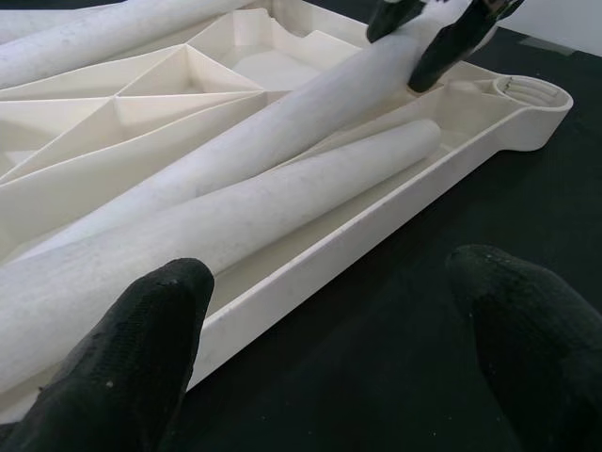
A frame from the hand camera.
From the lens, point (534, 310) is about 6.8 centimetres away.
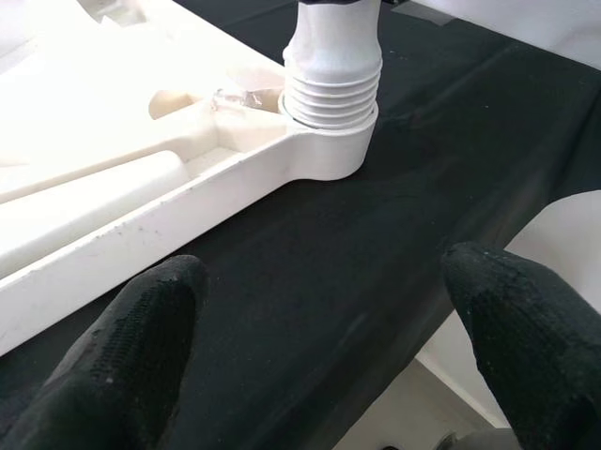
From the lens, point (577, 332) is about 6.0 centimetres away.
